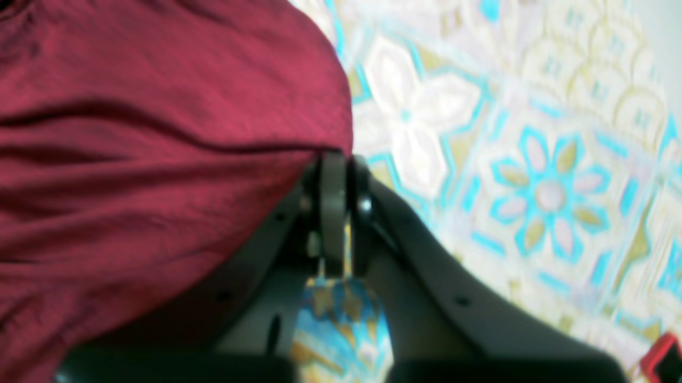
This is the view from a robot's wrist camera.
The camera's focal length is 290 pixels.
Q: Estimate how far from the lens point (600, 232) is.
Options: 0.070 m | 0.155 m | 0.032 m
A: 0.155 m
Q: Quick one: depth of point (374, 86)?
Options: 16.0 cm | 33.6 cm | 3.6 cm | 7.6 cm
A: 16.0 cm
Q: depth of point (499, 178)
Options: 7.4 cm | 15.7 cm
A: 15.7 cm
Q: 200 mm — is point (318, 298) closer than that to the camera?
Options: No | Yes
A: Yes
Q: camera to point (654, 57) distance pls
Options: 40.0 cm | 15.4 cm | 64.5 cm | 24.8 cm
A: 15.4 cm
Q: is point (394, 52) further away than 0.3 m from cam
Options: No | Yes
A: No
